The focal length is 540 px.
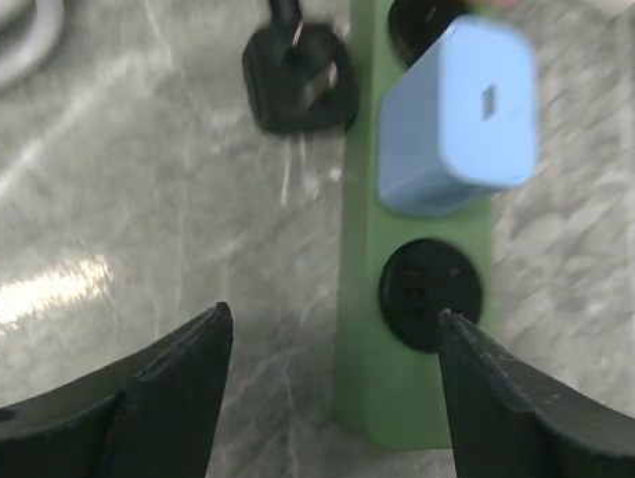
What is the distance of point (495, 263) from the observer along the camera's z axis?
0.694ft

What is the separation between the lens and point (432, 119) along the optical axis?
0.14m

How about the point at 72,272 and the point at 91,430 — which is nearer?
the point at 91,430

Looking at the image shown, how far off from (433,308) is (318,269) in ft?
0.15

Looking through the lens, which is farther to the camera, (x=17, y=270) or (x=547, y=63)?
(x=547, y=63)

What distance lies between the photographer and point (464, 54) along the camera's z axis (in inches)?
5.30

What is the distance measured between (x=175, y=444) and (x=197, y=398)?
0.01 metres

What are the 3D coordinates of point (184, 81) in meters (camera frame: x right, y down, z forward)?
(-0.045, -0.054, 0.191)

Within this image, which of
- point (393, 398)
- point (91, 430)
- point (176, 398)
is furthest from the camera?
point (393, 398)

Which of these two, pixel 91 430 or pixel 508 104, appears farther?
pixel 508 104

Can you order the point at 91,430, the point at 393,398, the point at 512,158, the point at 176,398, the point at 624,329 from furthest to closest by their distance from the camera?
1. the point at 624,329
2. the point at 393,398
3. the point at 512,158
4. the point at 176,398
5. the point at 91,430

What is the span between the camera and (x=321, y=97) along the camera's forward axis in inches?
7.12

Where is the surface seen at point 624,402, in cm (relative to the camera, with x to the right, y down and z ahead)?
(13.0, 6.9, 21.7)

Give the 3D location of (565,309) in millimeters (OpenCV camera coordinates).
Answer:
(103, 29, 217)

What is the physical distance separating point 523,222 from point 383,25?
0.317 ft

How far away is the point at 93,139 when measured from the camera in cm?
18.1

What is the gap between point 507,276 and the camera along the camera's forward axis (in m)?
0.21

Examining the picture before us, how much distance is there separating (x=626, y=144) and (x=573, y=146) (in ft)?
0.10

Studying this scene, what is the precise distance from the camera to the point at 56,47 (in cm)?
18.2

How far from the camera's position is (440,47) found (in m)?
0.14

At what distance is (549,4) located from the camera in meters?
0.24

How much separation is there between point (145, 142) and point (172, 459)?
0.372 feet

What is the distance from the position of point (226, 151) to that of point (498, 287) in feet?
0.38
